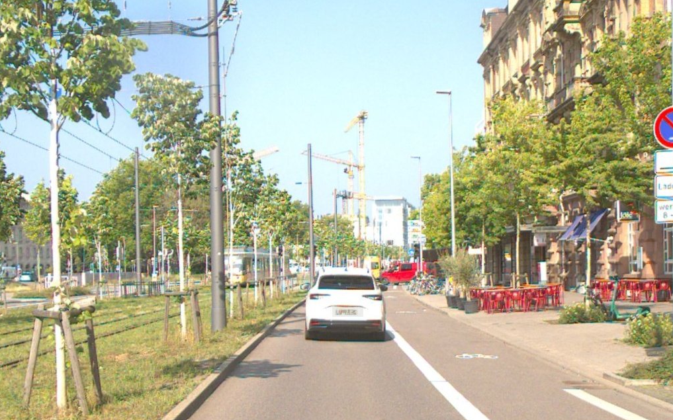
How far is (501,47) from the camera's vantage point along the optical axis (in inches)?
2861

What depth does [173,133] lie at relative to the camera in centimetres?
2148

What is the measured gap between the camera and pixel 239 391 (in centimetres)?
1336

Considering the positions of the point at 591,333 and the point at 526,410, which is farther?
the point at 591,333

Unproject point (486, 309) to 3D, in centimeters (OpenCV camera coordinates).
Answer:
(507, 318, 3584)

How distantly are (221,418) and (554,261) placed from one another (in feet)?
156

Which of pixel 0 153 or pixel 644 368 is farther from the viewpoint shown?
pixel 0 153

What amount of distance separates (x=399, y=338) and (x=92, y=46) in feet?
47.5

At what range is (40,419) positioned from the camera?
34.7 feet

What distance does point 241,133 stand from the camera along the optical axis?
31.2 meters

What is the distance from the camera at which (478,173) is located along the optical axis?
41615mm

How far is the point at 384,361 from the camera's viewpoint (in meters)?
18.3

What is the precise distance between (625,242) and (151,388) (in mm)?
32437

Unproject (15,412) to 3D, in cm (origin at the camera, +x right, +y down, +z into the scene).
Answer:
(-329, 198, 1089)

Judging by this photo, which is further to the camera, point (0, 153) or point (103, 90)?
point (0, 153)

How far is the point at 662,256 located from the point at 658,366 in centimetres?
2521

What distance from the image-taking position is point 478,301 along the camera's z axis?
37.5 meters

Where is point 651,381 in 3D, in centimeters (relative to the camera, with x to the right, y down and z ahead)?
(439, 227, 1474)

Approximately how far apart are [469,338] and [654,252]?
17.3 m

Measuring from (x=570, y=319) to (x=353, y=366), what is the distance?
12.9 m

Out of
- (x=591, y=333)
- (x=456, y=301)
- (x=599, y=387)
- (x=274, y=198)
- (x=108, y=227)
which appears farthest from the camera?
(x=108, y=227)

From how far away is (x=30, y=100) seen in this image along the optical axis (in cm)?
1094

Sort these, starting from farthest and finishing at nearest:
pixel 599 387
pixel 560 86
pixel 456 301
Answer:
pixel 560 86
pixel 456 301
pixel 599 387
